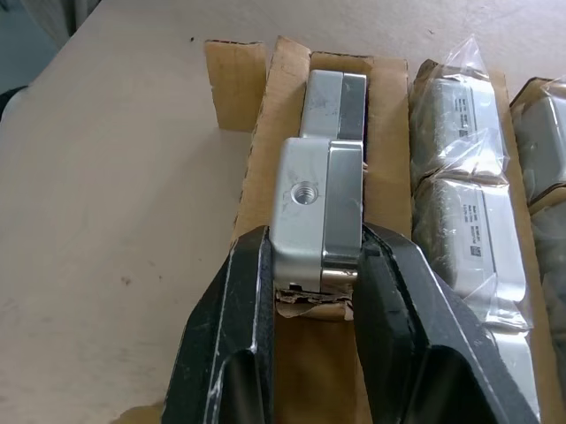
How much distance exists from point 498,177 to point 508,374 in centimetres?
8.1

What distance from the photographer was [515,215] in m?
0.122

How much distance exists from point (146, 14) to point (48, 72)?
0.069m

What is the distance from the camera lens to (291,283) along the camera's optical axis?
0.091 meters

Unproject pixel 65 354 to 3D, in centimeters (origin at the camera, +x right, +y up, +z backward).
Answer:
(-8.2, -5.5, -13.2)

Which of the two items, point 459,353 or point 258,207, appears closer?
point 459,353

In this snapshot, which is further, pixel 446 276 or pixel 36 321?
pixel 36 321

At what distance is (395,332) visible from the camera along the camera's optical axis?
61 millimetres

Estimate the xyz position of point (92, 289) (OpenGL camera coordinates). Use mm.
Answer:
(-77, -32, -142)

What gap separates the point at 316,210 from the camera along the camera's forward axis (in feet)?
0.293

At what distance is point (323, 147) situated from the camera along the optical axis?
0.100 meters

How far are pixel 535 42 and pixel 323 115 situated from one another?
188 mm

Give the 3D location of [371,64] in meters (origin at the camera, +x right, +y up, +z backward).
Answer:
(0.041, 0.065, -0.152)

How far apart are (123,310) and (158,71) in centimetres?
13.2

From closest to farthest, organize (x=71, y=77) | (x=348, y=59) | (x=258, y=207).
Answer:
(x=258, y=207), (x=348, y=59), (x=71, y=77)

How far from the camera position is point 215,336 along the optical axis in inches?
2.38

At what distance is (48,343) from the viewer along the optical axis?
133 millimetres

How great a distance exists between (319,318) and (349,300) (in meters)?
0.013

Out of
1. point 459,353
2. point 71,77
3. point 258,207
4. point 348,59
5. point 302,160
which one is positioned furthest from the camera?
point 71,77

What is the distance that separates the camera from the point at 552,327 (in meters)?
0.107

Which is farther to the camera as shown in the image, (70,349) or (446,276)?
(70,349)

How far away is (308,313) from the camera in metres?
0.103

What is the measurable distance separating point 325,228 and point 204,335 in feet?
0.129
